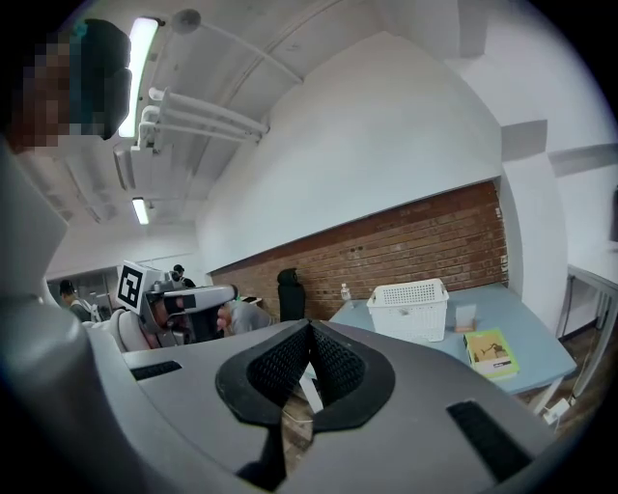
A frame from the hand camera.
Operator: camera to the brick wall seen at column 425, row 242 distance pls
Roughly is fine.
Robot: 3 ft
Operator: I want the depth gap: how far behind the white basket seen at column 407, row 310 is the bottle seen at column 345, row 292? Roughly is fine.
Robot: 2 ft
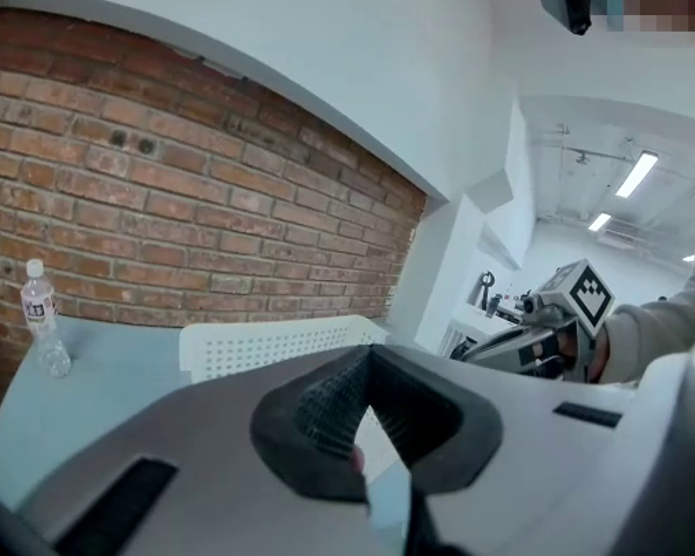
Operator: camera to point column 414, row 328 distance pls
Roughly is fine.
Robot: 3 ft
Operator: I want the depth gap: how far behind point column 231, row 155 is point column 496, row 246? Roughly is fine.
Robot: 5 ft
